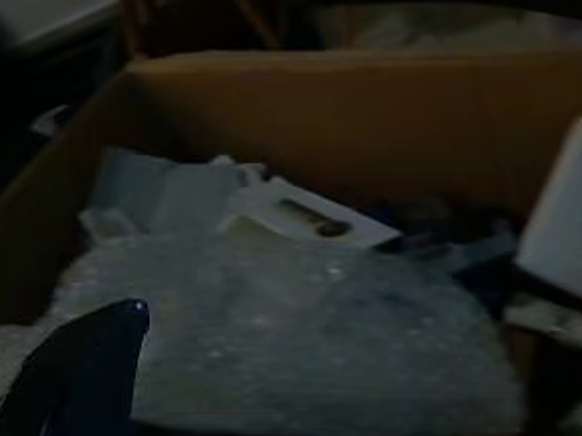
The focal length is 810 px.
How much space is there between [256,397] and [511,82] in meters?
0.27

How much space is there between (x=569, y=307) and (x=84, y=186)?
0.39 meters

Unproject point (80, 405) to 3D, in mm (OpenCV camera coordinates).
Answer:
(-22, 20, 87)

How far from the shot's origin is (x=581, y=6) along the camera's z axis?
1.662ft

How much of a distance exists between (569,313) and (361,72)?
217mm

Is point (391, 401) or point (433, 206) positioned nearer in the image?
point (391, 401)

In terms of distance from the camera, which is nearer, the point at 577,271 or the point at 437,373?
the point at 437,373

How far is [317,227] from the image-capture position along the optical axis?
582 millimetres

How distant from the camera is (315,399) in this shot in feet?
1.23

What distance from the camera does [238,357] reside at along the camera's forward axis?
0.40 metres

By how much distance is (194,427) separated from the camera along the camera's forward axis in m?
0.39

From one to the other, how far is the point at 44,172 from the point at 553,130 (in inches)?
14.95

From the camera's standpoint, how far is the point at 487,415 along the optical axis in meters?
0.36

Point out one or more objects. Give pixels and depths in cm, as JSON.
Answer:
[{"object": "bubble wrap", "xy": [284, 341], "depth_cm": 40.1}]

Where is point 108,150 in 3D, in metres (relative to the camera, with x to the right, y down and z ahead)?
(-0.151, -0.057, 0.683)

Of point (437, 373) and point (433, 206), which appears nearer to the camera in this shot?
point (437, 373)

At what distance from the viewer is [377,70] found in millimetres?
564

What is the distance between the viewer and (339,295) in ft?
1.40
